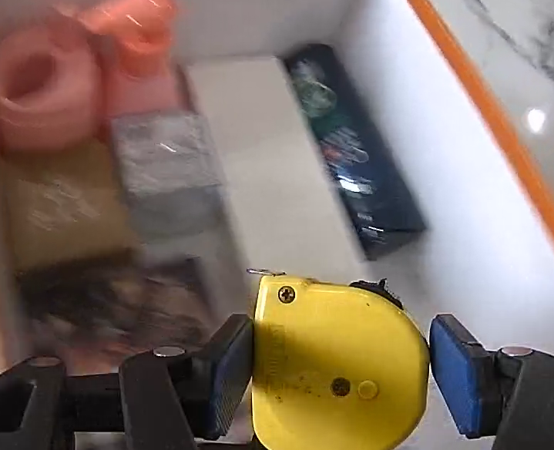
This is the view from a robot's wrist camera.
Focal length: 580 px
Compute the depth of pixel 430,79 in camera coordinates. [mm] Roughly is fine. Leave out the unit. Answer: 278
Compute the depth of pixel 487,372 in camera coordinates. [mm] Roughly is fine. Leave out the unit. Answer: 104
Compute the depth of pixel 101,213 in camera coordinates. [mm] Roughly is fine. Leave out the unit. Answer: 248
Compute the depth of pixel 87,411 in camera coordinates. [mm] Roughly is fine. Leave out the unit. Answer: 92
